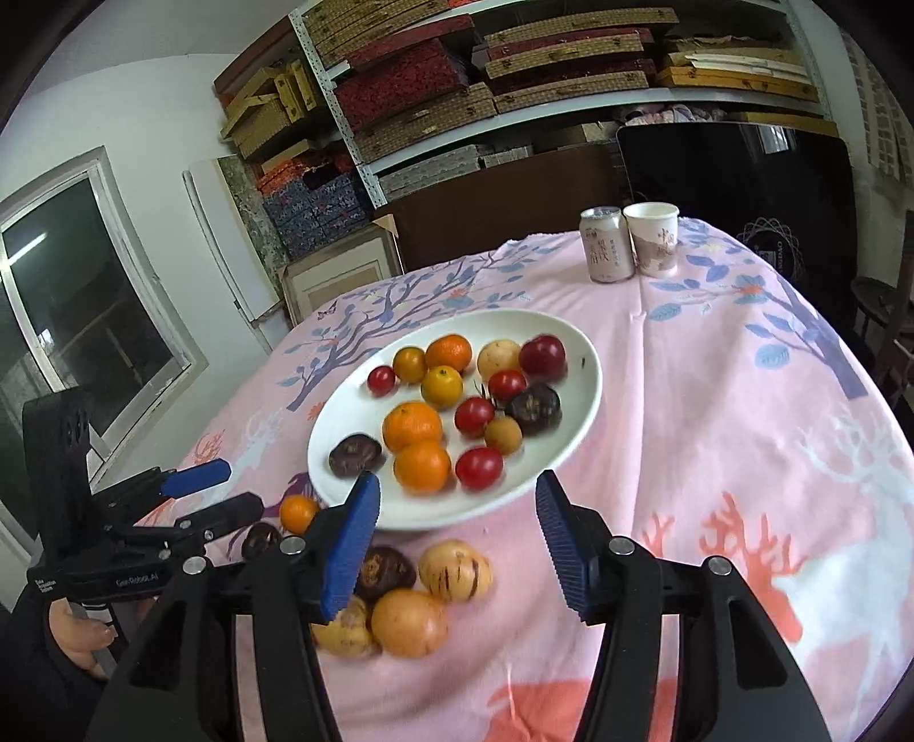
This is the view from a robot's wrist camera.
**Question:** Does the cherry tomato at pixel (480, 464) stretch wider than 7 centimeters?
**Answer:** nope

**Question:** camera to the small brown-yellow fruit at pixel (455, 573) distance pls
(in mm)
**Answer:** 162 millimeters

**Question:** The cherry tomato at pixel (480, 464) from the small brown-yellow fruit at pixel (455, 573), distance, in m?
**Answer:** 0.075 meters

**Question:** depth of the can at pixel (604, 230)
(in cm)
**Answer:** 36.8 centimeters

